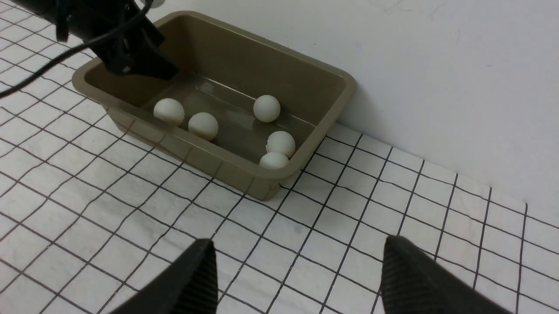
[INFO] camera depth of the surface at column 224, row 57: 61 cm
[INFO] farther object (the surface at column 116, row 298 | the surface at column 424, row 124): The surface at column 424, row 124
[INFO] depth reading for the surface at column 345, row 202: 51 cm
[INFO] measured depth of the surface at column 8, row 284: 39 cm
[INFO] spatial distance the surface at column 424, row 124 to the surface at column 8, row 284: 52 cm
